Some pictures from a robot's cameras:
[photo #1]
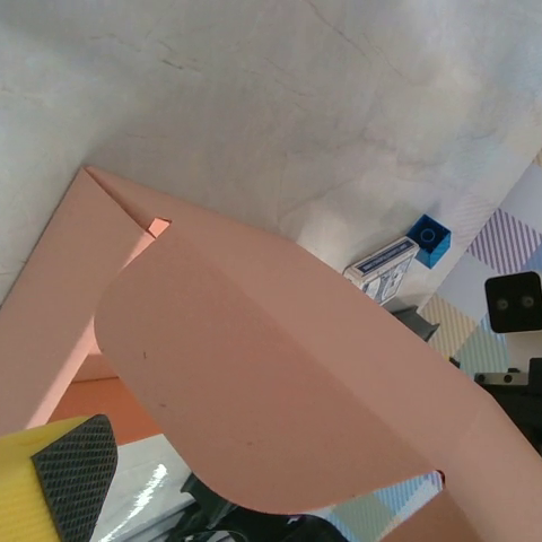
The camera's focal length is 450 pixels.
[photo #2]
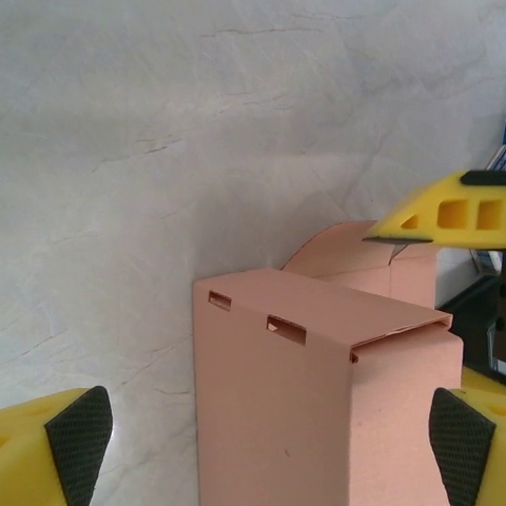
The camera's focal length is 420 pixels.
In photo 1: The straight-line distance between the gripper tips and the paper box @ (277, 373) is 2 cm.
